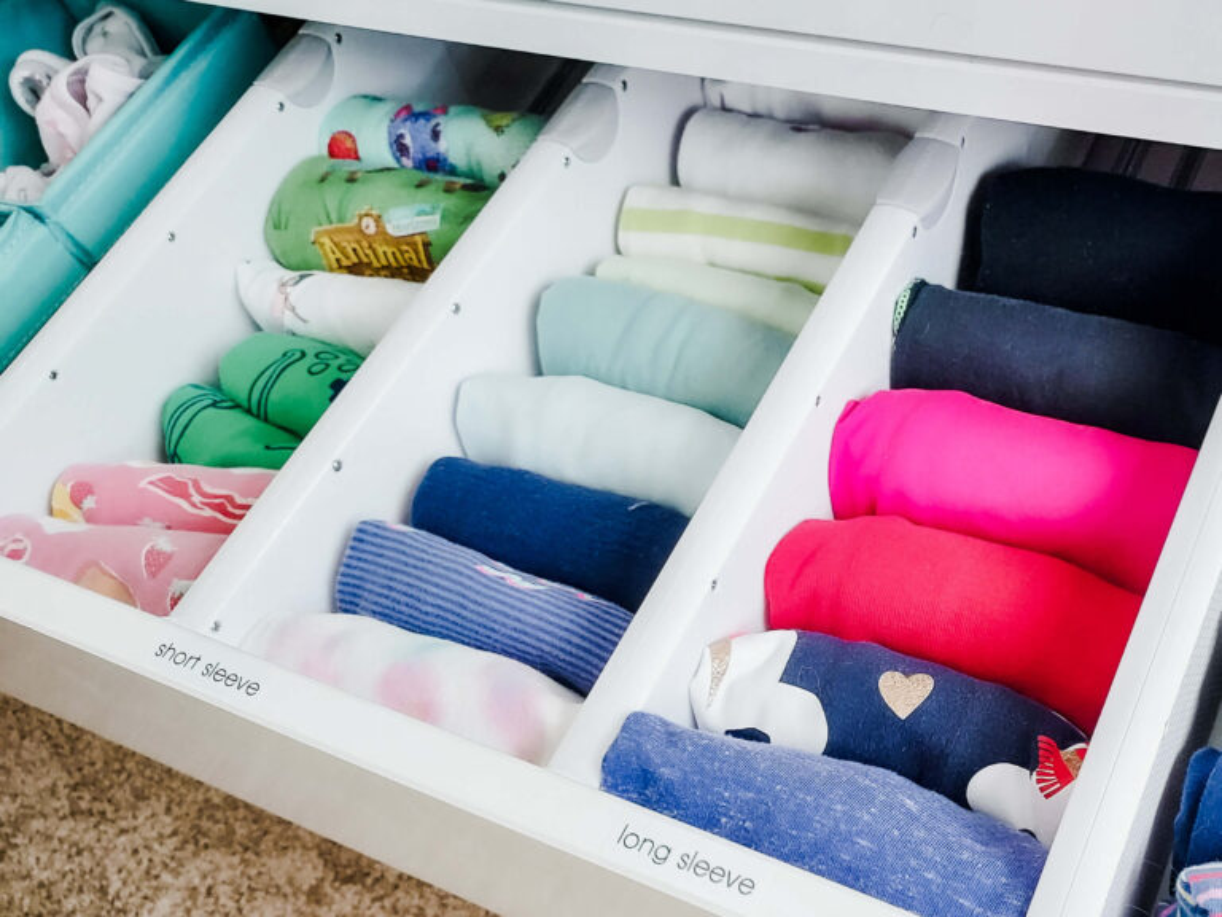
Tell me which of the drawer label at column 681, row 860 and the red folded shirt at column 955, row 605 sits nearer to the lens.
=> drawer label
Work out how far the teal folded fabric at column 592, row 438 is from the camera's viewpoint. I need it in centimeters.
=> 99.1
Please tell me how long the teal folded fabric at column 592, row 438 is. I need it in centimeters.
=> 13.2
The red folded shirt at column 955, row 605 from the drawer label at column 681, row 860, distance in centimeters?
=> 20.0
